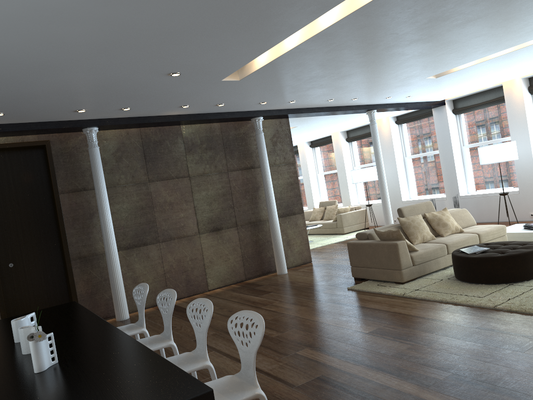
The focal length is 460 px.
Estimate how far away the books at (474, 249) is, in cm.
591.5
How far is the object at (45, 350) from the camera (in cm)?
271.2
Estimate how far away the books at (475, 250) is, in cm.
591.4
